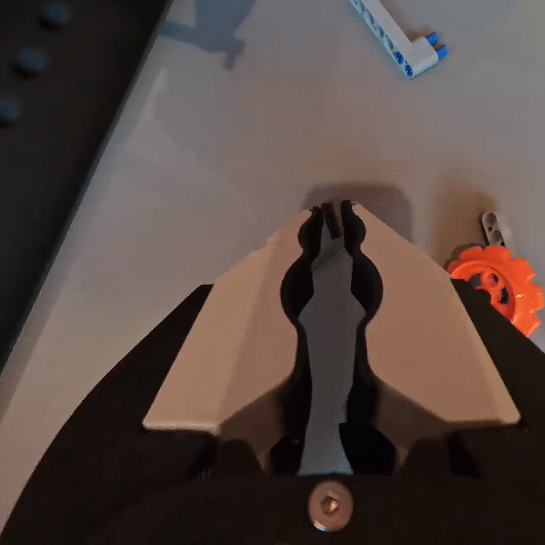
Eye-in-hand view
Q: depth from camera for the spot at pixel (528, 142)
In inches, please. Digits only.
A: 6.4
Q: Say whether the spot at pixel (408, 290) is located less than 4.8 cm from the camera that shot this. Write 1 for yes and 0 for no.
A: 0
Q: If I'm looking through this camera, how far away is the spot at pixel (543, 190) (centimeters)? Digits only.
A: 16.0
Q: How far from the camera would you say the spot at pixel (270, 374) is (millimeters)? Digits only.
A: 75
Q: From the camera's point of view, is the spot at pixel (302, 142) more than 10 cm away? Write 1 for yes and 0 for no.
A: 1
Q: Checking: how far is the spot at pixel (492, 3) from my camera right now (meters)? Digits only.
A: 0.171
